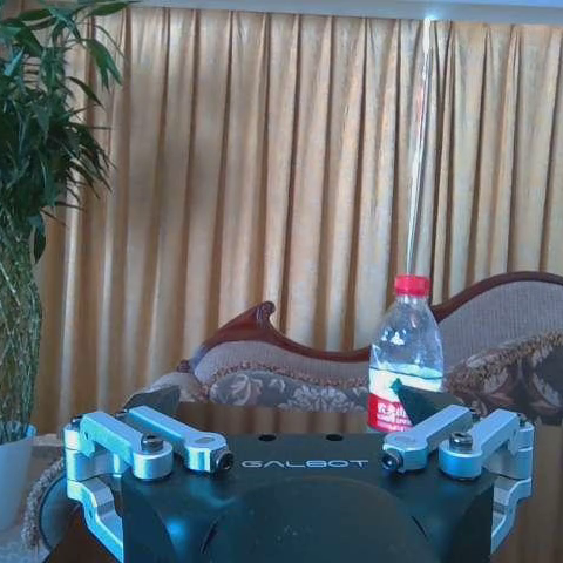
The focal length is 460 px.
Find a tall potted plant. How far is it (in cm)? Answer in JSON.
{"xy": [5, 140], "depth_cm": 162.7}
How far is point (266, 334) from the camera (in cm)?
186.7
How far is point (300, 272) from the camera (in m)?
2.394
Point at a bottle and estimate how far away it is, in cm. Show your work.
Location: (407, 346)
Edges: (371, 353), (441, 355)
Span in the image = √((441 - 371)² + (355 - 353)²) = 70 px
Real span ≈ 6.3 cm
Depth = focal length × real span / span in the image = 460 × 6.3 / 70 = 41.4 cm
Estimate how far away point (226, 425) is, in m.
0.622
